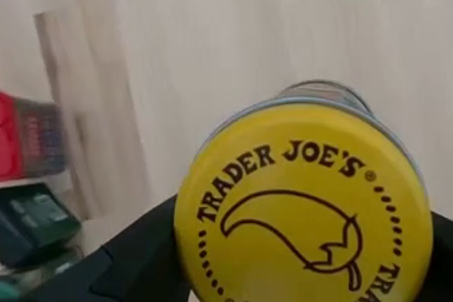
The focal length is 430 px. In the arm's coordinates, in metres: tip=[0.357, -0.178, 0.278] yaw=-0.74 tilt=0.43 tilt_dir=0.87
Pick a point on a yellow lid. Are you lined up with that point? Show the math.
Yellow lid: at (304, 231)
Going straight down, the gripper lands at: (296, 215)
Offset right in the image ≈ -0.001 m
Offset up in the image ≈ 0.000 m
Image right, in the arm's axes = (cos(yaw), sin(yaw)) = (cos(-0.74), sin(-0.74)) = (0.738, -0.674)
Image up, in the arm's axes = (-sin(yaw), cos(yaw)) = (0.674, 0.738)
Move = offset right × image right + offset up × image up = -0.001 × (0.738, -0.674) + 0.000 × (0.674, 0.738) = (-0.001, 0.001) m
New position = tip + move = (0.357, -0.178) + (-0.001, 0.001) = (0.356, -0.177) m
Length of the move = √((-0.001)² + 0.001²) = 0.001 m
Lined up (within 0.02 m)? 0.001 < 0.02, so yes
